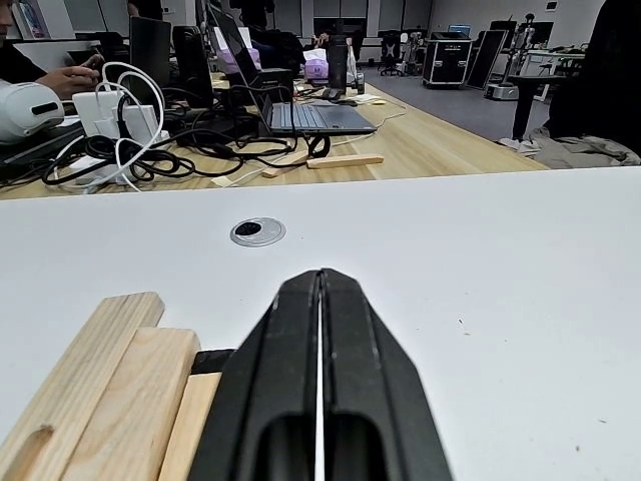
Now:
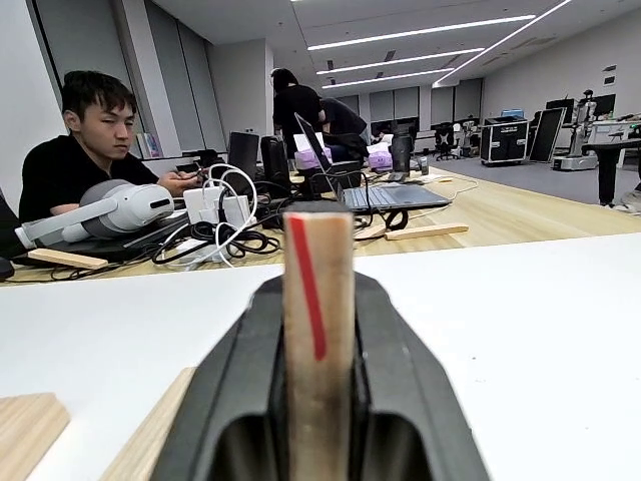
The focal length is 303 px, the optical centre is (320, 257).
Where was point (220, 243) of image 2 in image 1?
[122, 162]
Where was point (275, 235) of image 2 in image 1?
[190, 156]
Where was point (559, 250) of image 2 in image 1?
[449, 186]
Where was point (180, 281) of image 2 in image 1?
[79, 207]
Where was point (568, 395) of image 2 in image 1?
[413, 309]
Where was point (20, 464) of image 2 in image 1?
out of view
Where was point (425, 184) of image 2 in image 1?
[357, 106]
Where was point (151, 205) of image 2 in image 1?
[34, 111]
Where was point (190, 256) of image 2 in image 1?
[88, 176]
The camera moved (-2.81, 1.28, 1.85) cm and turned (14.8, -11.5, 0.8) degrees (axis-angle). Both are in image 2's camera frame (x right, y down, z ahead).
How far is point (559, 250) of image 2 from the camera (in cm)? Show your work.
Match in image 1: (449, 186)
Lens distortion: small
With the camera's turn undone = (449, 186) rotated by (-14.8, 11.5, -0.8) degrees = (523, 260)
Shift in x = 523 - 559 = -36 px
Pixels from centre = 523 - 320 = 203 px
Depth = (focal length * move right - pixels from centre * move ahead) / shift = (303 * (-2.81) - 203 * 1.85) / (-36) = (-851.43 - 375.55) / (-36) = -1226.98 / (-36) = 34.1 cm
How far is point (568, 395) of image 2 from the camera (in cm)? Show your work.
Match in image 1: (413, 309)
Lens distortion: small
With the camera's turn undone = (413, 309) rotated by (-14.8, 11.5, -0.8) degrees = (499, 403)
Shift in x = 499 - 568 = -69 px
Pixels from centre = 499 - 320 = 179 px
Depth = (focal length * move right - pixels from centre * move ahead) / shift = (303 * (-2.81) - 179 * 1.85) / (-69) = (-851.43 - 331.15) / (-69) = -1182.58 / (-69) = 17.1 cm
